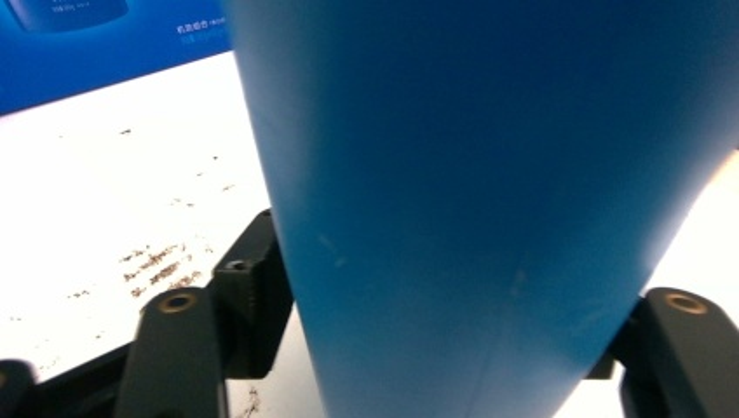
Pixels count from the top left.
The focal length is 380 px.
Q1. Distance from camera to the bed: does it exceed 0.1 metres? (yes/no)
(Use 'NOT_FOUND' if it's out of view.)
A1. NOT_FOUND

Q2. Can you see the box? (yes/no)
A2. yes

